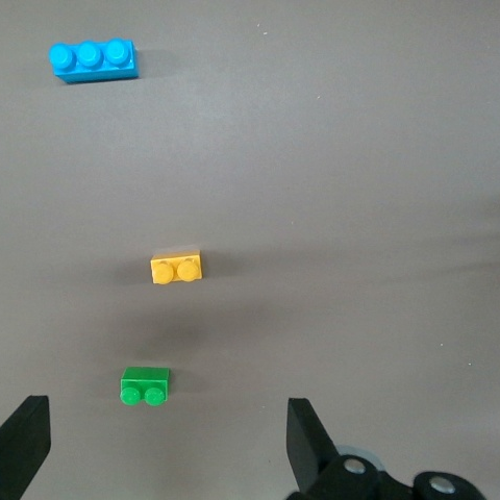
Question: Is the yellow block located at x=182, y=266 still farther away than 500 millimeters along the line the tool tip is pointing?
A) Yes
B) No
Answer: B) No

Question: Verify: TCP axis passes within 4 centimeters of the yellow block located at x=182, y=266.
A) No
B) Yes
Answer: B) Yes

